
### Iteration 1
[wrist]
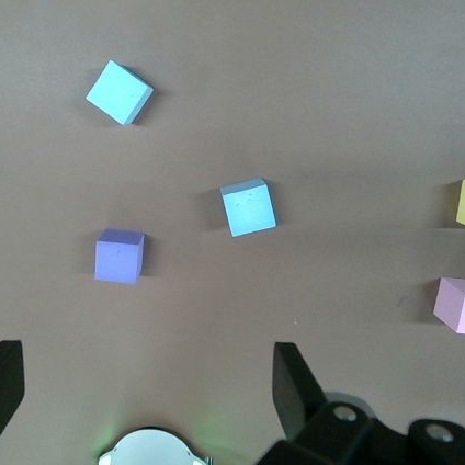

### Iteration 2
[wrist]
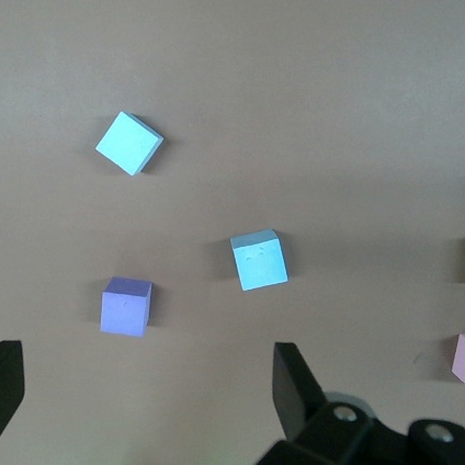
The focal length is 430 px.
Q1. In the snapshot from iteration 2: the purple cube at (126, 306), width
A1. Approximately 2.6 in.

